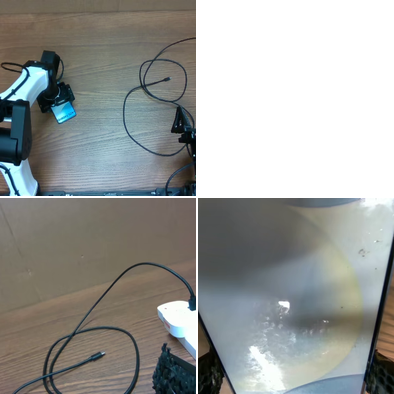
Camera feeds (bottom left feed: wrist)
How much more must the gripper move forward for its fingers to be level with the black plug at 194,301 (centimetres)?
17.6 cm forward.
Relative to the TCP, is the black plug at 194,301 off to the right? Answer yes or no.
Yes
